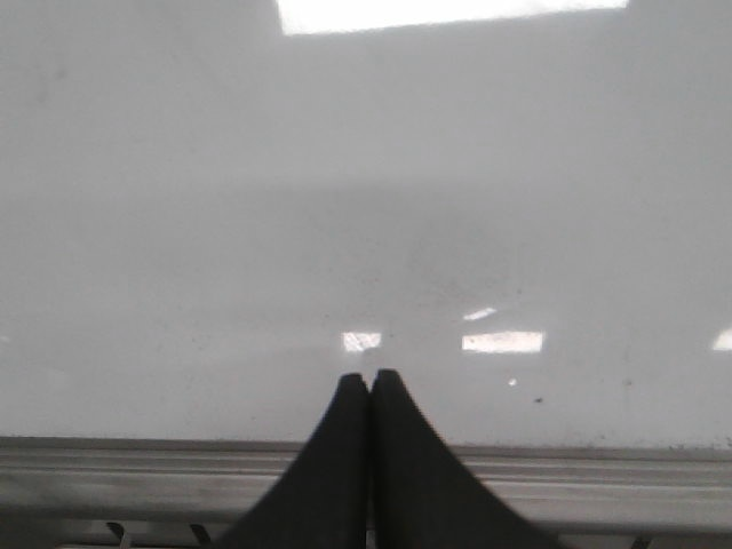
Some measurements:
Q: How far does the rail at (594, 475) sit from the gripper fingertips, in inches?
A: 2.7 inches
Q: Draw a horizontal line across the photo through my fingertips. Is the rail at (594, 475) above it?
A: no
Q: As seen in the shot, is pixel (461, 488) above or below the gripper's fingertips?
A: below
